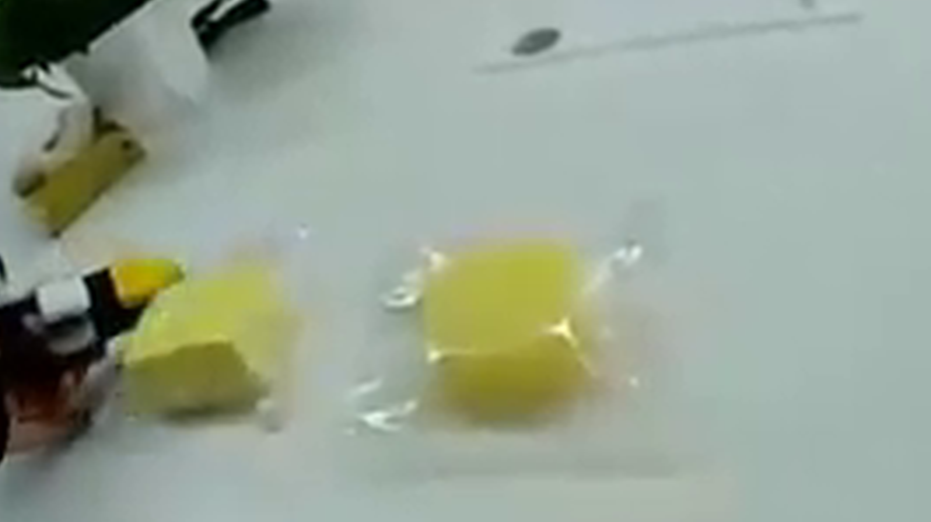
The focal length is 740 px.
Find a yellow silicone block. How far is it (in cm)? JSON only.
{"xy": [502, 306], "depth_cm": 32.4}
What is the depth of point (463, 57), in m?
0.590
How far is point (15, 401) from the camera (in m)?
0.377
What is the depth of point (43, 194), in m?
0.621
